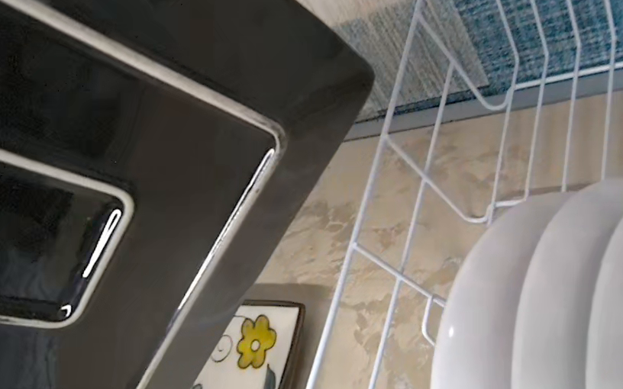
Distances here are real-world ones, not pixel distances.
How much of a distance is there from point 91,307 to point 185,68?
9.4 centimetres

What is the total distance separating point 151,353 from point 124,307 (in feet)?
0.101

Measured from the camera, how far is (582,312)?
0.543ft

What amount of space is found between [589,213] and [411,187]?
30.5cm

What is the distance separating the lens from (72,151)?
16.7 centimetres

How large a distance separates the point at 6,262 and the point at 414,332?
313 millimetres

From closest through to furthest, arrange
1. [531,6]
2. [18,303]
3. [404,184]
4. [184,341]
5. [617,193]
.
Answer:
1. [18,303]
2. [617,193]
3. [184,341]
4. [531,6]
5. [404,184]

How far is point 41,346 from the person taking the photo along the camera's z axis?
0.197 metres

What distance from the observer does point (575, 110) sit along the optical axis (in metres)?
0.429

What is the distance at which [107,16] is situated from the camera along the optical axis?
0.152 metres

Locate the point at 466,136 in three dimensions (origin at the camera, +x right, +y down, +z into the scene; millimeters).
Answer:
(147, -50, 488)

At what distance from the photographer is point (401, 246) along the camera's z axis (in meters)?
0.466

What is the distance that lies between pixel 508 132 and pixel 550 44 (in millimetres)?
80

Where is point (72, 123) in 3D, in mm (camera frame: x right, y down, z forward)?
(-73, -20, 163)

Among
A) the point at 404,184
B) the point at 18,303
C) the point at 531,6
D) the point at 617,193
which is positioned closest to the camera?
the point at 18,303

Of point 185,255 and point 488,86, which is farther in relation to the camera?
point 488,86

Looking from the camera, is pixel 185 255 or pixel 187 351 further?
pixel 187 351

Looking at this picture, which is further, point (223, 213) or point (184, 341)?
point (184, 341)

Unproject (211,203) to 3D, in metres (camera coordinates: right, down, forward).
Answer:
(-0.038, 0.004, 0.202)

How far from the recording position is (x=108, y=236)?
0.612 feet

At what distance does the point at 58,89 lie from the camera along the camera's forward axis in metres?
0.156

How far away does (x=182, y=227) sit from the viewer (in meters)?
0.201

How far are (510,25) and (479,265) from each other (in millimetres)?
329
